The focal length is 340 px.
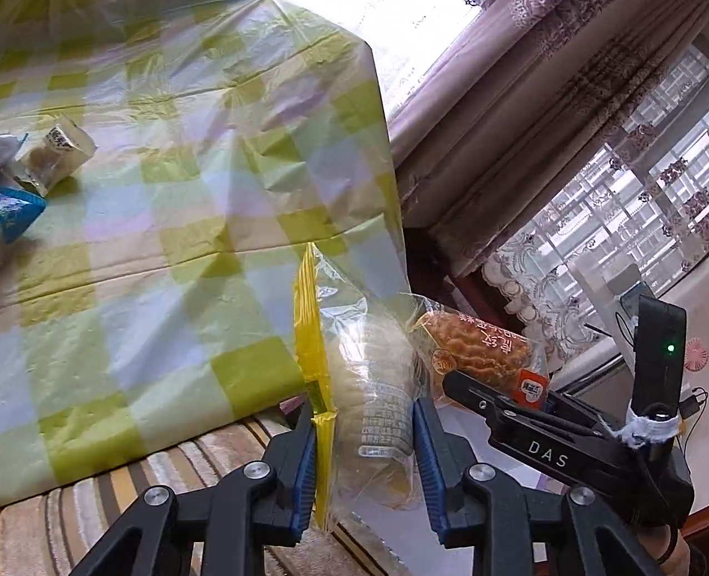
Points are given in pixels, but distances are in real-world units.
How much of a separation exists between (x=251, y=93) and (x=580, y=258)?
77.4 cm

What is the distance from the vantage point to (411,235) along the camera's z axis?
1776mm

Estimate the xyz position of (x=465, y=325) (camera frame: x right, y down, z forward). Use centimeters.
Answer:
(7.3, 2.4, 21.6)

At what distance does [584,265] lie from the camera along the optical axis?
0.694m

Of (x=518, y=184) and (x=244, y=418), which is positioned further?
(x=518, y=184)

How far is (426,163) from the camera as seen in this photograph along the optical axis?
3.507ft

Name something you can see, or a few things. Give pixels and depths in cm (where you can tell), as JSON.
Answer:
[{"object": "checked tablecloth", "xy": [179, 185], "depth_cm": 25.9}, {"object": "striped plush rug", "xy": [68, 531]}, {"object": "charger cable", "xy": [697, 407]}, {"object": "table", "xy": [163, 246], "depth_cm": 21.7}, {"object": "pale round pastry", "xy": [373, 412], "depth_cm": 9.8}]

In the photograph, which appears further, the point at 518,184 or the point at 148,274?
the point at 518,184

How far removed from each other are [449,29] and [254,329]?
1.135 meters

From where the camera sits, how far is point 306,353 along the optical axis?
0.098 m

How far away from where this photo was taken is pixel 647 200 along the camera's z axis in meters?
1.134

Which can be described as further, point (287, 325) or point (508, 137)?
point (508, 137)

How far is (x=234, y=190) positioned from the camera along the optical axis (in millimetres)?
288

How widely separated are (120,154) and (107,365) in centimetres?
20.4

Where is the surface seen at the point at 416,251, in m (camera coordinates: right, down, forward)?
(0.331, -0.197, 1.824)

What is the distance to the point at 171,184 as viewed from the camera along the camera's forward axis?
0.834 feet

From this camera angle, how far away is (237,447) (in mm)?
159

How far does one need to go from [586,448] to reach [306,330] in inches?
5.21
